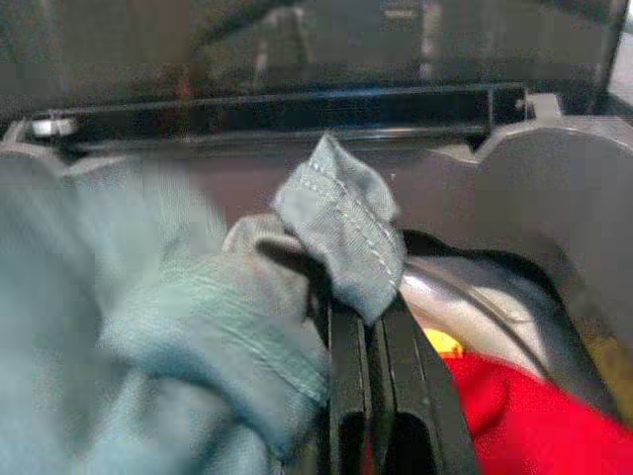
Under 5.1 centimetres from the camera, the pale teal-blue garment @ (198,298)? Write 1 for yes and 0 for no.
0
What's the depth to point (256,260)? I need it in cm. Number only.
8
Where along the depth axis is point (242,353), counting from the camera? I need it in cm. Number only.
7
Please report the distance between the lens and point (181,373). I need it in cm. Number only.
7
